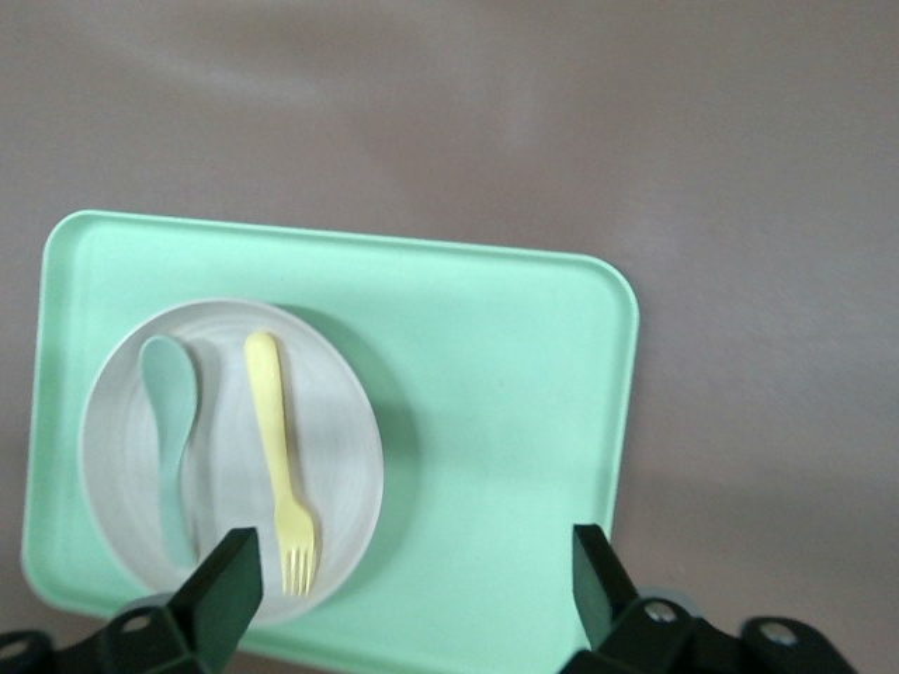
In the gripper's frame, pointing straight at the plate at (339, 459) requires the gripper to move down.
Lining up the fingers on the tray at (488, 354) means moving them 0.033 m to the right and 0.033 m up.
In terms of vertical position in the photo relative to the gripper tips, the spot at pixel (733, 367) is further up.
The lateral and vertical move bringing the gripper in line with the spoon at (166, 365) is 0.165 m to the left and 0.023 m up.
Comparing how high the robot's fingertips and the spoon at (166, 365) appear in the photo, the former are lower.
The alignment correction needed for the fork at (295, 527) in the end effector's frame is 0.084 m to the left and 0.075 m down.
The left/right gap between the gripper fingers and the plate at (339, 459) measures 0.057 m to the left.
